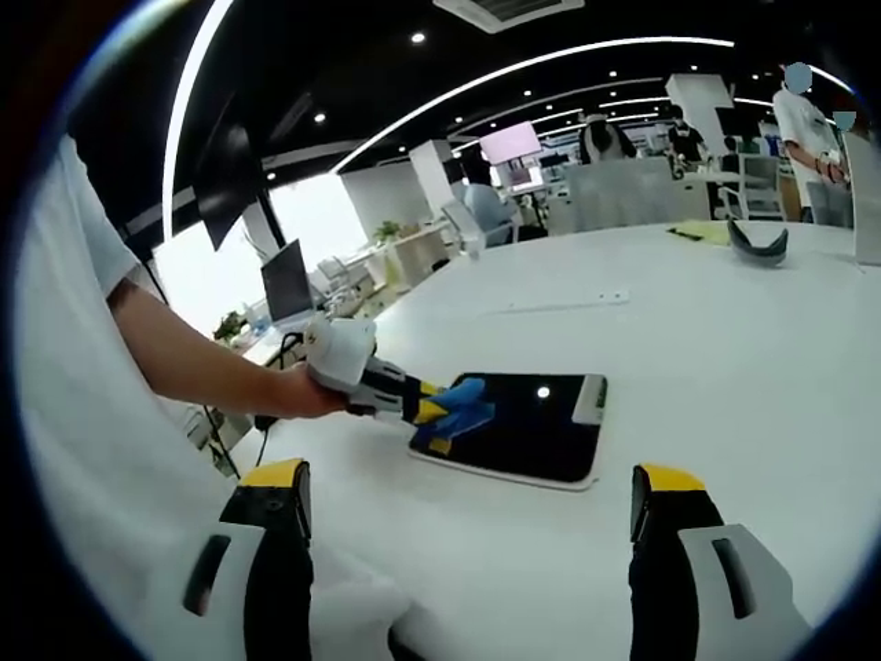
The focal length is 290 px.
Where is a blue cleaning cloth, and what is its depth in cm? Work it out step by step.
Pixel: (470, 413)
Edge pixels: (417, 430), (479, 399)
Size in pixels = √((479 − 417)² + (430 − 399)²) = 69 px
Physical size ≈ 9.3 cm
Depth = focal length × physical size / size in pixels = 290 × 9.3 / 69 = 39.1 cm
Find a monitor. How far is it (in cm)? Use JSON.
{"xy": [512, 143], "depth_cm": 242.2}
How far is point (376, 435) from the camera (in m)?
0.40
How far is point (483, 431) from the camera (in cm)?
33.4
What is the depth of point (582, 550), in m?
0.17
